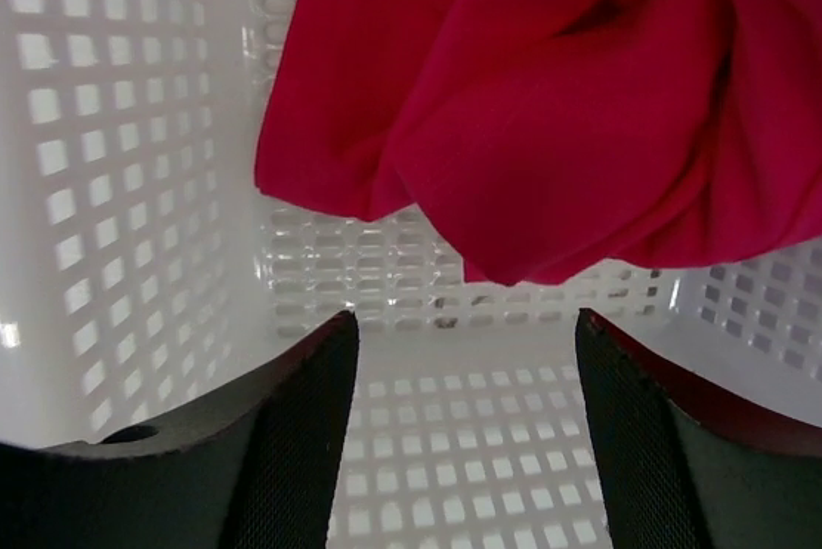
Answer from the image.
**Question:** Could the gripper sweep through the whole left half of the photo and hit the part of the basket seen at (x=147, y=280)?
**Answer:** yes

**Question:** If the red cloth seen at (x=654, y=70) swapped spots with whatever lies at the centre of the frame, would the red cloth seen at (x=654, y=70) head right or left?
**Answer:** left

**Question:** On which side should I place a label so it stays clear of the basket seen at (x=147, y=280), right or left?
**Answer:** right

